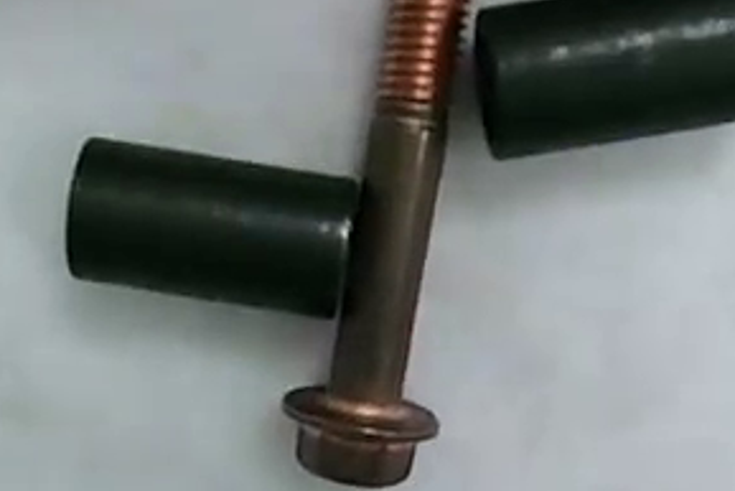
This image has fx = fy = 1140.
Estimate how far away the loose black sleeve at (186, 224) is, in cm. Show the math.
Actual size ≈ 3.4 cm
Edge pixels: (67, 205), (346, 250)
Size in the image = √((346 − 67)² + (250 − 205)²) = 283 px
Depth = focal length × actual size / size in the image = 1140 × 3.4 / 283 = 13.7 cm
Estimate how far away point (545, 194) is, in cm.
15.3
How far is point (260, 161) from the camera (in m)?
0.153
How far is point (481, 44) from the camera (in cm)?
13.7
